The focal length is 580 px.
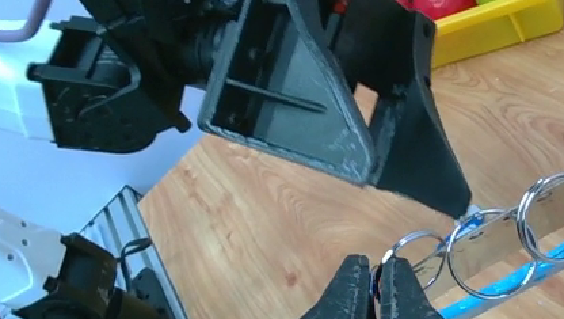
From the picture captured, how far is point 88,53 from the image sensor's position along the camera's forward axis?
37.5 cm

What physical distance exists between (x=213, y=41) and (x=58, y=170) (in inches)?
23.72

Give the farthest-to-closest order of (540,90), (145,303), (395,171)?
(145,303) → (540,90) → (395,171)

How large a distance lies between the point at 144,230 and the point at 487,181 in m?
0.487

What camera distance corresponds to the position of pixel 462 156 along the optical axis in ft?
1.710

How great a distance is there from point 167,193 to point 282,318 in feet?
1.101

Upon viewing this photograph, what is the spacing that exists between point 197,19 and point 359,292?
0.834ft

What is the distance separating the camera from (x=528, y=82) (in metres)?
0.523

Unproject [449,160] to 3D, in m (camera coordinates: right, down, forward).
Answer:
(0.082, 0.001, 0.276)

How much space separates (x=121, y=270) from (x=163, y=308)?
0.123m

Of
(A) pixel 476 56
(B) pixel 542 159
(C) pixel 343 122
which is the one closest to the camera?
(C) pixel 343 122

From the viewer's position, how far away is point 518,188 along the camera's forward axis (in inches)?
18.12

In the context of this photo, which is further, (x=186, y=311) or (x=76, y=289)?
(x=186, y=311)

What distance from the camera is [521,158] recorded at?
18.81 inches

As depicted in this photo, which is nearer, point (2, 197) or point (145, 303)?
point (145, 303)

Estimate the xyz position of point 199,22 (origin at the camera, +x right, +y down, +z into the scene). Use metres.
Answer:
(-0.043, -0.075, 0.336)

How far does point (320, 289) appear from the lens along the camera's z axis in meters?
0.537

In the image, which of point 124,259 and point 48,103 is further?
point 124,259

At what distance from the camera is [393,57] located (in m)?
0.321

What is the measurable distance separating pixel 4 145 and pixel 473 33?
0.617 m

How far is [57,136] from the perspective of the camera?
385 mm

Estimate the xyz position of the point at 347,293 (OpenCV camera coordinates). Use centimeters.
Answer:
(1.3, 2.6, 11.0)

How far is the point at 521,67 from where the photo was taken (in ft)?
1.774
